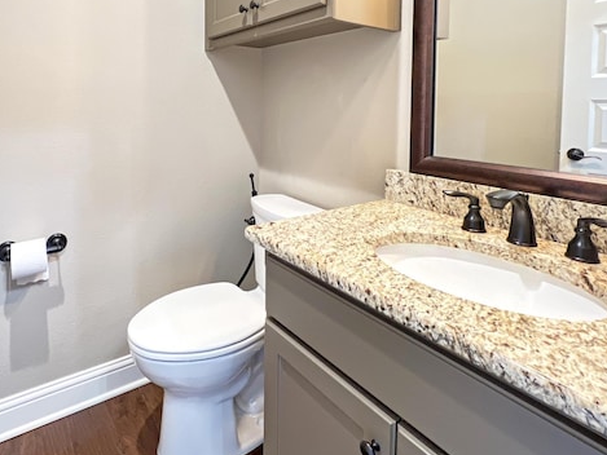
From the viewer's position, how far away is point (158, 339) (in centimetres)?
131

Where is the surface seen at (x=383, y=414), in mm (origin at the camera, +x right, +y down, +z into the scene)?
(133, 317, 786)

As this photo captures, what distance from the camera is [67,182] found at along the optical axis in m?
1.58

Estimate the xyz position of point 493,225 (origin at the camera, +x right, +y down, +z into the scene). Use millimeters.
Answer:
(472, -4, 1195)

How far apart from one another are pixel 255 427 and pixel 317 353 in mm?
845

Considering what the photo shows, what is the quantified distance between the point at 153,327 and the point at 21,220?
0.62 metres

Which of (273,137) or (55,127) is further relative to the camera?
(273,137)

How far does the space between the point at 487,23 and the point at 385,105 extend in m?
0.36

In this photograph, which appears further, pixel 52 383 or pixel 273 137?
pixel 273 137

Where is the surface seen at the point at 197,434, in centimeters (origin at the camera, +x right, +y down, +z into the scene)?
(-34, 66, 143)

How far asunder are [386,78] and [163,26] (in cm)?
90

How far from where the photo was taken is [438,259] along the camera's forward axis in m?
1.10

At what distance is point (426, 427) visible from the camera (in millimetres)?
714

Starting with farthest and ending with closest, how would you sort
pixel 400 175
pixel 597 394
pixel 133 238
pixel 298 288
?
pixel 133 238 → pixel 400 175 → pixel 298 288 → pixel 597 394

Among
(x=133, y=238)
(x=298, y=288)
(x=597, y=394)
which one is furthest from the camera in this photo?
(x=133, y=238)

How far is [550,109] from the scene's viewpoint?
3.70 ft

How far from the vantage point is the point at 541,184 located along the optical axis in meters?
1.12

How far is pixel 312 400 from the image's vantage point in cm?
96

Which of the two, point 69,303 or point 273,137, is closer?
point 69,303

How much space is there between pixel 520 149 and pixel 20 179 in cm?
152

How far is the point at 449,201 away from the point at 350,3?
617mm

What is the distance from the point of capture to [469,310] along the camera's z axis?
0.69m

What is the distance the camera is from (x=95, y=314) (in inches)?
68.0
